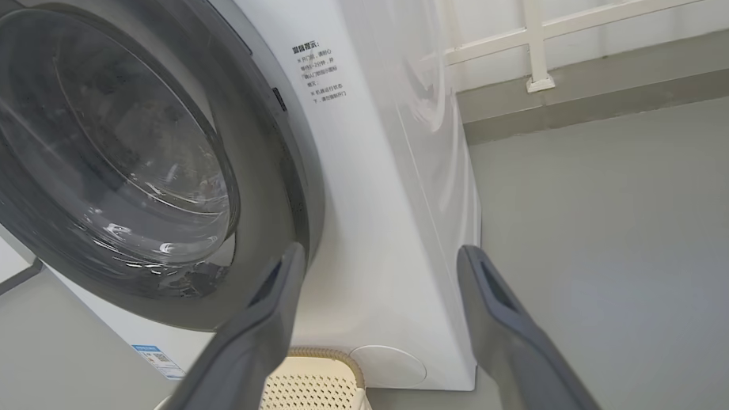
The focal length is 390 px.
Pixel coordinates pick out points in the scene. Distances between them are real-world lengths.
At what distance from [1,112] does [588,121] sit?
1134 mm

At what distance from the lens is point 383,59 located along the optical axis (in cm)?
32.9

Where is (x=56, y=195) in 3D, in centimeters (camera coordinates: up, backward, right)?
(1.2, -48.1, -39.0)

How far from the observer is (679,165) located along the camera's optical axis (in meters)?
0.733

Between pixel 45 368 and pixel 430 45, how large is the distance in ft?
3.674

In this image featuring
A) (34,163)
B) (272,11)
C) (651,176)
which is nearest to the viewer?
(272,11)

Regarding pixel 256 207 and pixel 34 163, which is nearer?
pixel 256 207

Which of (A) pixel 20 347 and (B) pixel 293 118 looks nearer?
(B) pixel 293 118

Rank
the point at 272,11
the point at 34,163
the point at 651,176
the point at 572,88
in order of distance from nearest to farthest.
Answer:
the point at 272,11 < the point at 34,163 < the point at 651,176 < the point at 572,88

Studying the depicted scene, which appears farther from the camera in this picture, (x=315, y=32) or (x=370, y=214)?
(x=370, y=214)

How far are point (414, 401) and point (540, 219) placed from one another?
0.423 m

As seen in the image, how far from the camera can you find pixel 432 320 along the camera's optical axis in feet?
1.437

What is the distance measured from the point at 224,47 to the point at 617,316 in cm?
59.1

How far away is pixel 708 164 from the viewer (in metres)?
0.706

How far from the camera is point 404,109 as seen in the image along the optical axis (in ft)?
1.214

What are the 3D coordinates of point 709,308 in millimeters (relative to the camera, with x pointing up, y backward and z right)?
(-136, -495, 453)

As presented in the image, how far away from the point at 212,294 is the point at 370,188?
0.235 metres

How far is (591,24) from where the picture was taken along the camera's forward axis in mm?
910

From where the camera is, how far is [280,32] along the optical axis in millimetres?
283

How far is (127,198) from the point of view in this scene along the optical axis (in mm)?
510

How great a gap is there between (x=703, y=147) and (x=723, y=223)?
24.0cm

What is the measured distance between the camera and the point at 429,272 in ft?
1.291

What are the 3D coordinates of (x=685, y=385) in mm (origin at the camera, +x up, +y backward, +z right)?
(-209, -436, 370)
